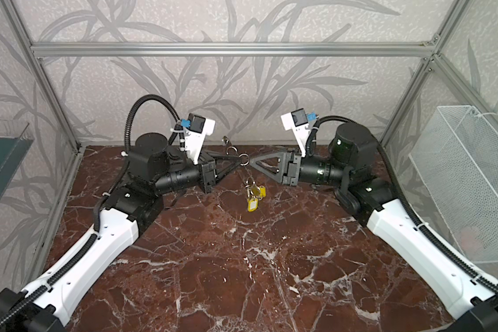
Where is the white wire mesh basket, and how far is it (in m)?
(487, 214), 0.790 m
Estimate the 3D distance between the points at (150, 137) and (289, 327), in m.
0.601
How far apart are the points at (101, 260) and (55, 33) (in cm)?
76.3
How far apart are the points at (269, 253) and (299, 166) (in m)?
0.428
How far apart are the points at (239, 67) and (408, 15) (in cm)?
49.8
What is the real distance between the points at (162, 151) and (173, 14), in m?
0.545
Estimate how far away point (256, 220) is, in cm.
102.6
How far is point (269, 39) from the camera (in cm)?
97.6
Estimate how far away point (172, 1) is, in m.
0.889
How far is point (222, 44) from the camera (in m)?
0.980
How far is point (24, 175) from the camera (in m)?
0.975
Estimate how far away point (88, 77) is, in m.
1.065
